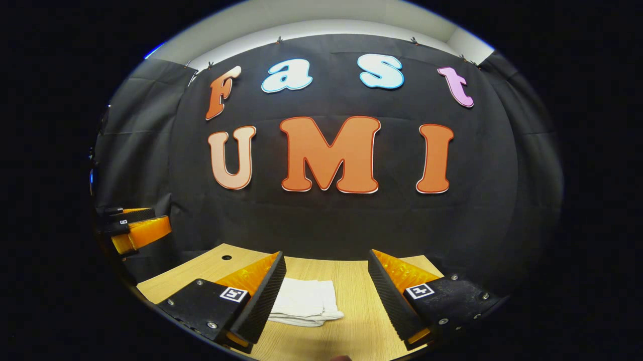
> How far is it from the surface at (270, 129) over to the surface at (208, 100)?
49.5 cm
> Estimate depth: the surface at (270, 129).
58.8 cm
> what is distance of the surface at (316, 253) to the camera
68.7 cm
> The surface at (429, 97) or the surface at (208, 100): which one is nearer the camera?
The surface at (429, 97)
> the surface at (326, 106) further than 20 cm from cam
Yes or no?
Yes
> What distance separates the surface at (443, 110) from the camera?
47.6 cm
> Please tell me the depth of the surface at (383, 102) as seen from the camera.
51.5 cm
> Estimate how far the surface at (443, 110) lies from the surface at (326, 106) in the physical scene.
51.4 cm
